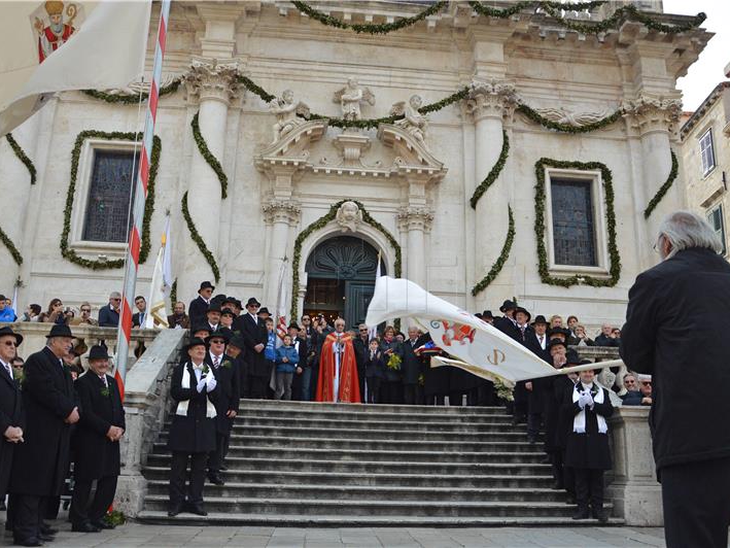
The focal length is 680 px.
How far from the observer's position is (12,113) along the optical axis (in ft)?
16.8

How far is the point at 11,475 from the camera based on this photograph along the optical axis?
21.2ft

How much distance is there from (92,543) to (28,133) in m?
14.6

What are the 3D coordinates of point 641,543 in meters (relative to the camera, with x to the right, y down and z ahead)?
(2.99, 2.91, 7.37)

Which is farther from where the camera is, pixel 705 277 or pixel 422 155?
pixel 422 155

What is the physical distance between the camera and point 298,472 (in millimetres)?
9438

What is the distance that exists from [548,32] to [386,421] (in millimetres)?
13948

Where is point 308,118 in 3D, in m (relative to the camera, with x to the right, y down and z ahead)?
(-1.58, -4.32, 18.92)

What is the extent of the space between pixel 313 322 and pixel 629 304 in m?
12.5

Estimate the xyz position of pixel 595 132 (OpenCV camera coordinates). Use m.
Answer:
(6.90, -4.23, 20.39)

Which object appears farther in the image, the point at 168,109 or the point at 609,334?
the point at 168,109

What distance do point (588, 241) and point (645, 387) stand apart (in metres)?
10.5

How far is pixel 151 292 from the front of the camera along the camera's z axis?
14.5 metres

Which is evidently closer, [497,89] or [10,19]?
[10,19]

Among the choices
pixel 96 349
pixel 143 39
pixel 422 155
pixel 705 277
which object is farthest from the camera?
pixel 422 155

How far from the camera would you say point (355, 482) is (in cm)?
941

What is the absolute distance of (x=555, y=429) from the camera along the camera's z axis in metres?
9.65

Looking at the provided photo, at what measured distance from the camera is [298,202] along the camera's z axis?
18.7 metres

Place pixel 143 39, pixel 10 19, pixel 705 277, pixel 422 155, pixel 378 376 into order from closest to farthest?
pixel 705 277 → pixel 10 19 → pixel 143 39 → pixel 378 376 → pixel 422 155

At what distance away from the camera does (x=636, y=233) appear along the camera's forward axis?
64.2 ft

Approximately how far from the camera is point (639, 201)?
1979 centimetres

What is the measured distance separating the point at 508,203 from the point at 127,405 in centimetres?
1305

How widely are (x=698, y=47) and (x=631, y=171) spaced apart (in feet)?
14.1
